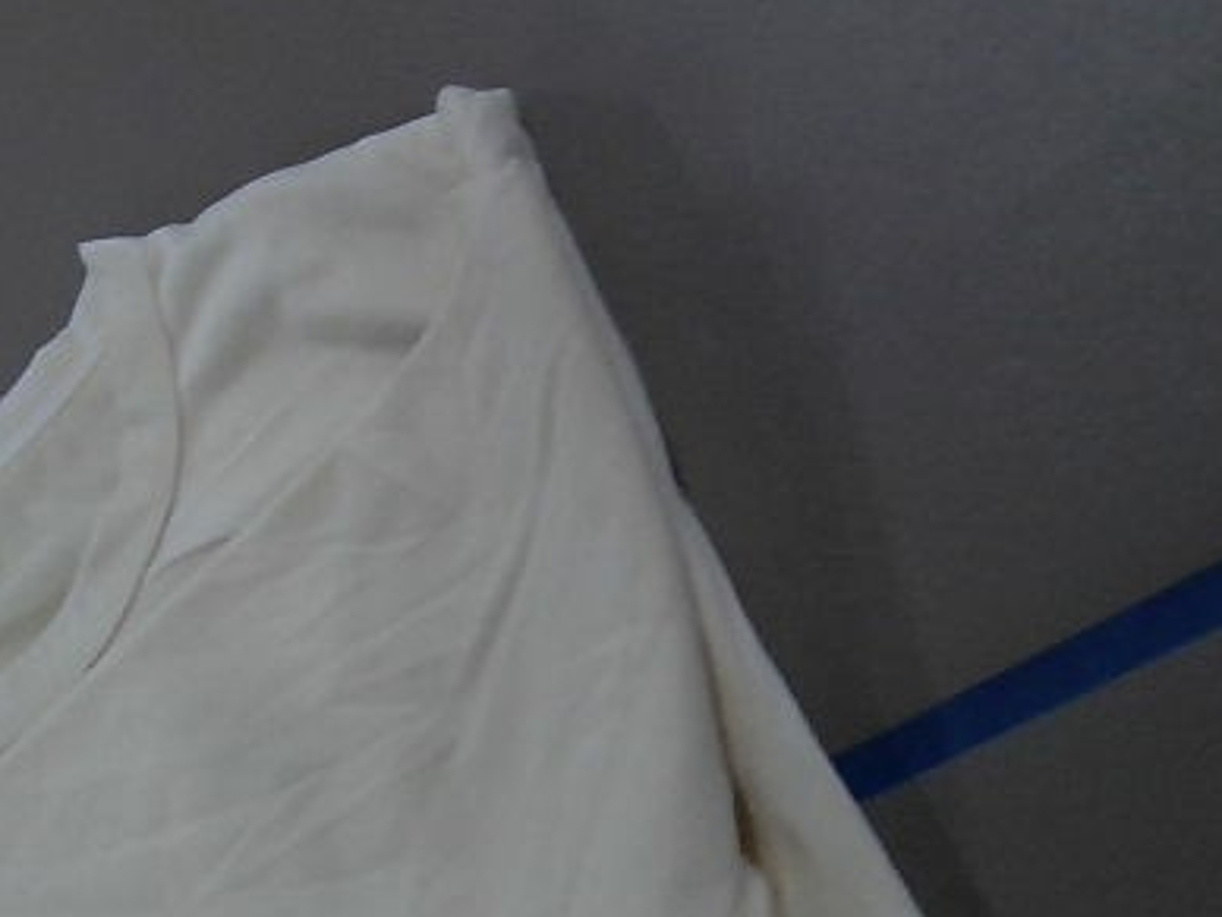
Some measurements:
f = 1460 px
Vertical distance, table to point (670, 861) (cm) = 2.8
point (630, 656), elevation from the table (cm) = 2.1
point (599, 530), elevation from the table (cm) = 2.3
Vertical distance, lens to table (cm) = 27.4
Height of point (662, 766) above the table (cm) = 2.5
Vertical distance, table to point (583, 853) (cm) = 1.9
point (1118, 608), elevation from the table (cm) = 0.0
